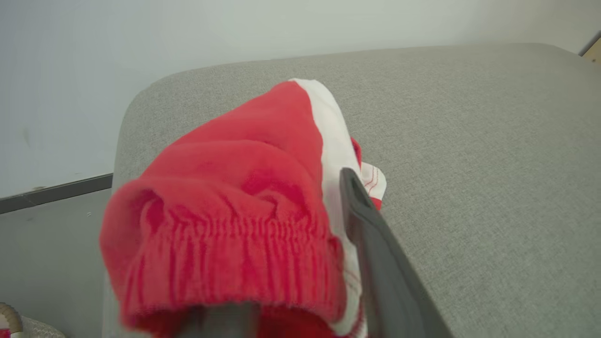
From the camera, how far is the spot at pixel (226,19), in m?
~0.370 m.
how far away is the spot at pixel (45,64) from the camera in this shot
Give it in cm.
~34.7 cm.
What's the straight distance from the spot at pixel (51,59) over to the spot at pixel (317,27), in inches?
~17.3 in.
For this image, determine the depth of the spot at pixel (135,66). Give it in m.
~0.393 m.
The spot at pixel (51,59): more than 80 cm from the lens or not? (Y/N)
N.
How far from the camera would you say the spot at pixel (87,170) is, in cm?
~55.6 cm.
